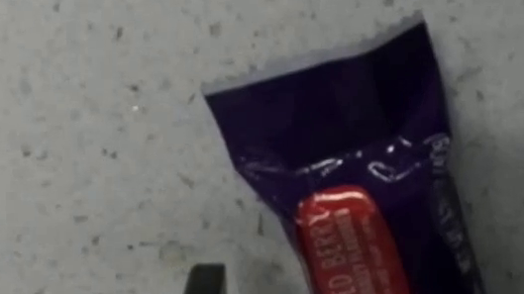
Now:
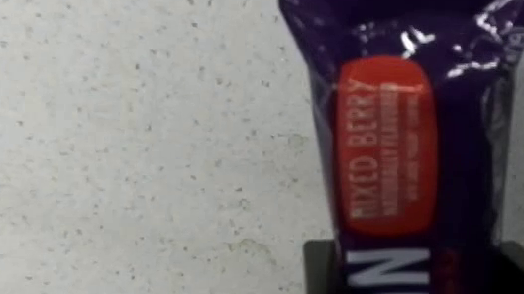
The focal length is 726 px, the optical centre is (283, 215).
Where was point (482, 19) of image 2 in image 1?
moved
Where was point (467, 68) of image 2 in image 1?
moved
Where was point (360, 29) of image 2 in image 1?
moved
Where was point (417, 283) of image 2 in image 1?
moved
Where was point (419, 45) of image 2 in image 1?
moved
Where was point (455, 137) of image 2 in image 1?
moved
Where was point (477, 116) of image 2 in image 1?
moved
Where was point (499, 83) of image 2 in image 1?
moved
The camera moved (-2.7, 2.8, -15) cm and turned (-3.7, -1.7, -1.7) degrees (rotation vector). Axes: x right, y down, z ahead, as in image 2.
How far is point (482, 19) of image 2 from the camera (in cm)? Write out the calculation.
In image 1: it moved, so can't triangulate
Estimated depth ~ 13.6 cm
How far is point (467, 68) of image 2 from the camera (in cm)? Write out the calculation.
In image 1: it moved, so can't triangulate
Estimated depth ~ 13.6 cm
